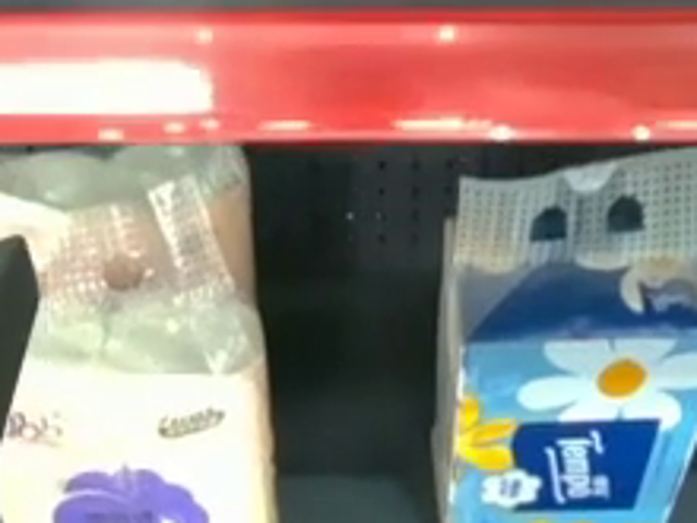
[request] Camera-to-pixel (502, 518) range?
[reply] 61 centimeters
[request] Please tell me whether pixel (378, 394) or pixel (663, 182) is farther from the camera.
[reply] Pixel (378, 394)
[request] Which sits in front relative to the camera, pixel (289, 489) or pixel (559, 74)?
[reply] Pixel (559, 74)
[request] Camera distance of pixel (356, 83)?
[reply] 32 centimeters
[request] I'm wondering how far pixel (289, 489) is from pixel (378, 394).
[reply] 10 centimeters
